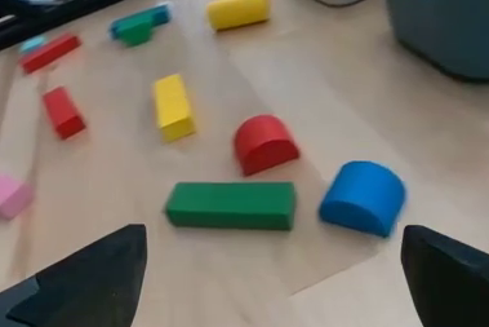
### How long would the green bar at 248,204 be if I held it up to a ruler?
75 millimetres

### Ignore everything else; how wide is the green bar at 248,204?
26 millimetres

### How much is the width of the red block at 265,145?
35 millimetres

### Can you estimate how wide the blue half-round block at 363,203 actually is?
35 millimetres

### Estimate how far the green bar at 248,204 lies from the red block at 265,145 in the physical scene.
44 millimetres

